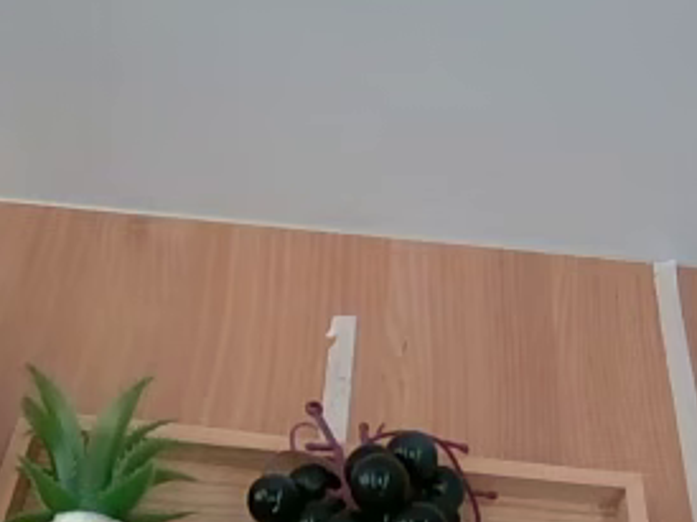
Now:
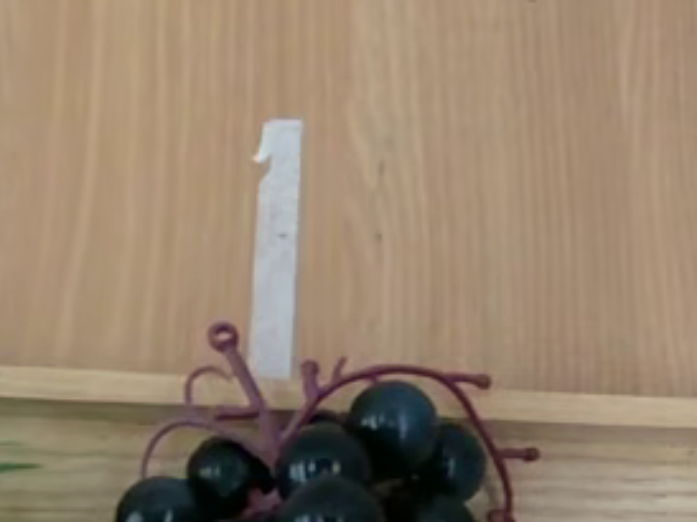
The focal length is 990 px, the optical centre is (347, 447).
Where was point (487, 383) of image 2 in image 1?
[467, 450]
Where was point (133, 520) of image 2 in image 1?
[259, 495]
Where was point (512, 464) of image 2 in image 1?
[480, 502]
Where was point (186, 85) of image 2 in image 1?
[287, 293]
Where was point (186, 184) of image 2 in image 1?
[284, 347]
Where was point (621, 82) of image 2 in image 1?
[553, 309]
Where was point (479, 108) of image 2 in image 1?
[466, 318]
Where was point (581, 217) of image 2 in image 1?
[527, 380]
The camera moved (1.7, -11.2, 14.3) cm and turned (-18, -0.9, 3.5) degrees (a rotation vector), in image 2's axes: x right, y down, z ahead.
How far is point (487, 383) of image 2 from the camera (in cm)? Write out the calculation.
Match in image 1: (467, 450)
Lens distortion: small
Without the rotation = (467, 450) rotated by (18, 0.9, -3.5) degrees = (480, 120)
Shift in y = 120 - 383 = -263 px
Pixels from centre = 120 - 447 = -327 px
Depth = (focal length * move down - pixels from centre * move ahead) / shift = (990 * (-11.2) - (-327) * 14.3) / (-263) = (-11088 - (-4676.1)) / (-263) = -6411.9 / (-263) = 24.4 cm
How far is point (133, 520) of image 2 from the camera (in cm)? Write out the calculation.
Match in image 1: (259, 495)
Lens distortion: small
Without the rotation = (259, 495) rotated by (18, 0.9, -3.5) degrees = (265, 183)
Shift in y = 183 - 520 = -337 px
Pixels from centre = 183 - 447 = -264 px
Depth = (focal length * move down - pixels from centre * move ahead) / shift = (990 * (-11.2) - (-264) * 14.3) / (-337) = (-11088 - (-3775.2)) / (-337) = -7312.8 / (-337) = 21.7 cm
